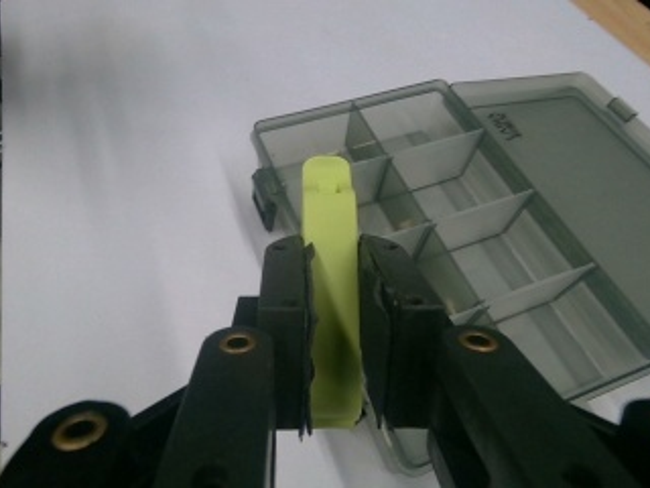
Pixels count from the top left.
Looking at this photo, would you say the open organizer box at (510, 253) is nearer to the camera than the surface at (92, 301)? True or false?
=> false
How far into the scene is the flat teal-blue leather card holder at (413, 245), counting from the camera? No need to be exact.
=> not visible
The surface at (299, 405) further away than the surface at (210, 186)? True or false?
=> false
